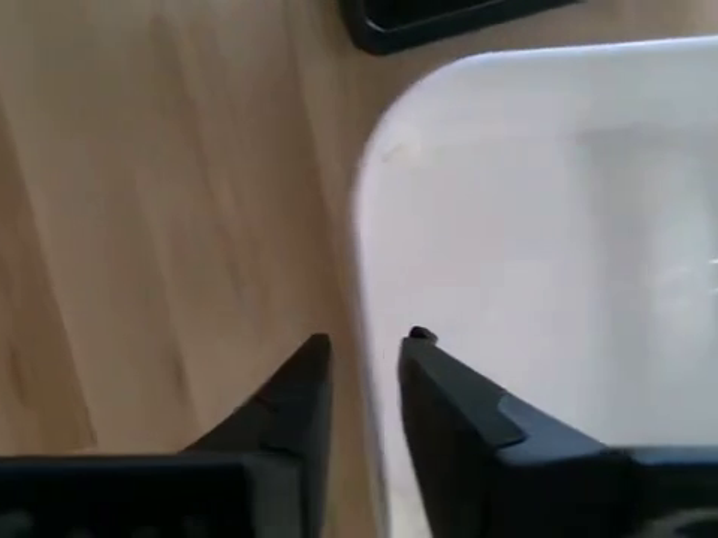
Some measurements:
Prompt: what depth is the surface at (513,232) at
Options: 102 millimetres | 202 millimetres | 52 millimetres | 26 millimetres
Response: 202 millimetres

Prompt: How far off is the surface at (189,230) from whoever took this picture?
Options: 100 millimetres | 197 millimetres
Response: 197 millimetres

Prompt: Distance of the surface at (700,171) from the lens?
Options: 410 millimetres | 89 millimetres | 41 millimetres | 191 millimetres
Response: 191 millimetres

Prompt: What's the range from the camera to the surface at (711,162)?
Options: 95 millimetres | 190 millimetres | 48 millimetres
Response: 190 millimetres

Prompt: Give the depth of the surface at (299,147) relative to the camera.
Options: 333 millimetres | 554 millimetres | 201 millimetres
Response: 201 millimetres

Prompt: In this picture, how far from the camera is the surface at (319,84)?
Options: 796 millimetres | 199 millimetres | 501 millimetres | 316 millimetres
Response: 199 millimetres

